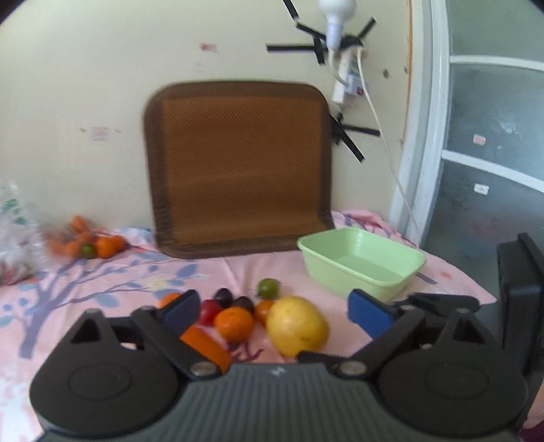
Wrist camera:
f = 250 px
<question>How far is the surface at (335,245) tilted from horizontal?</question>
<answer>72 deg</answer>
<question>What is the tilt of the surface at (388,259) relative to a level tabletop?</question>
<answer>77 deg</answer>
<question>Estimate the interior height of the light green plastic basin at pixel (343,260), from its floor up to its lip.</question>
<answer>52mm</answer>
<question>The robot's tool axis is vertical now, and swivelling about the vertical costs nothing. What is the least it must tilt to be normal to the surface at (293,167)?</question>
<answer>88 deg</answer>
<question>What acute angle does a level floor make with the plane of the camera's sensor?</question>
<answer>73 deg</answer>
